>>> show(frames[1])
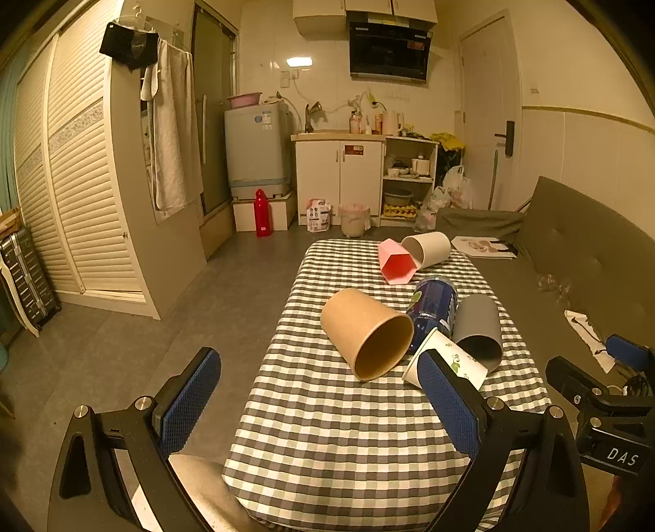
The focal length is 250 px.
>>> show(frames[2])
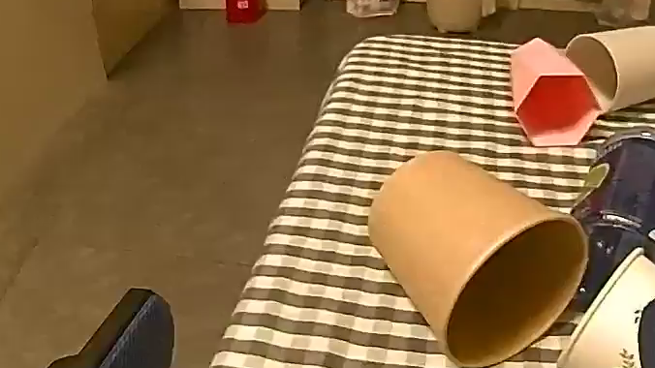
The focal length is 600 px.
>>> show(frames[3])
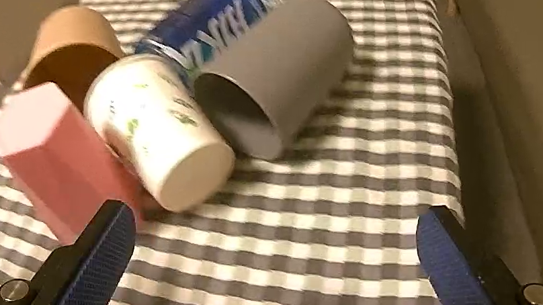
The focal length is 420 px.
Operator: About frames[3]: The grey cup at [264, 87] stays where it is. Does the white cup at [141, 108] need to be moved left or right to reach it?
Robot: Right
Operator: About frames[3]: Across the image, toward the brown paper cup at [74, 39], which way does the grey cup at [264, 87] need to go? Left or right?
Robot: Left
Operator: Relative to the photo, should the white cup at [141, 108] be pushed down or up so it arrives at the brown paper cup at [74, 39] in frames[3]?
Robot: Up
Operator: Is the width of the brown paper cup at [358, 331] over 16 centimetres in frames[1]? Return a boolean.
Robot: False
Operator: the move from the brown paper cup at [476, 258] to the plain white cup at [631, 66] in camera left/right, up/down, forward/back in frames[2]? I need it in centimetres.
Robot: Right 16.6 centimetres, up 10.9 centimetres, forward 23.9 centimetres
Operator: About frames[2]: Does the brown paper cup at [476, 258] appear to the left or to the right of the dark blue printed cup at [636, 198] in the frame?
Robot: Left
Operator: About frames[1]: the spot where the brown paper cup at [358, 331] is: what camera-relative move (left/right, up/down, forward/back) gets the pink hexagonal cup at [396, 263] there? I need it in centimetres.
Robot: Left 10.7 centimetres, down 8.4 centimetres, back 20.5 centimetres
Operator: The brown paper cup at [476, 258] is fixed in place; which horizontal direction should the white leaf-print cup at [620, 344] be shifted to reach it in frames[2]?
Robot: Left
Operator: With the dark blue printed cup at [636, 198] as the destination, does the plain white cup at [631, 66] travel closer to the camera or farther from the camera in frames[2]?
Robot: Closer
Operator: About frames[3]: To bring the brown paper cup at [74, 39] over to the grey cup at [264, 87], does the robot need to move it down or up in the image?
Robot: Down
